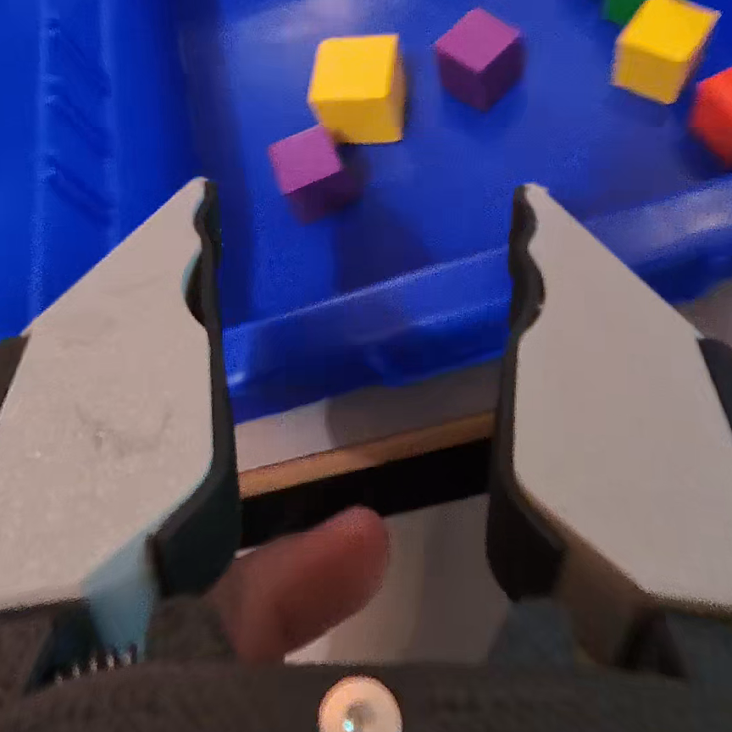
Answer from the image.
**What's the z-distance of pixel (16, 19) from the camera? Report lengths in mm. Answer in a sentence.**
From the viewpoint of this photo, pixel (16, 19) is 160 millimetres away.

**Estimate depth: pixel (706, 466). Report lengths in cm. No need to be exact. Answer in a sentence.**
Pixel (706, 466) sits 8 centimetres from the camera.

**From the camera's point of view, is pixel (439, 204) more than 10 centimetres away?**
Yes

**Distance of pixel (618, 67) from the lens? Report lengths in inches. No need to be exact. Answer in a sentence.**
The z-distance from the camera to pixel (618, 67) is 8 inches.

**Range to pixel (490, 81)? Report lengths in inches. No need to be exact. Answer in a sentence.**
The distance from the camera to pixel (490, 81) is 8 inches.

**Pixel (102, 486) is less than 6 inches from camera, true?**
Yes

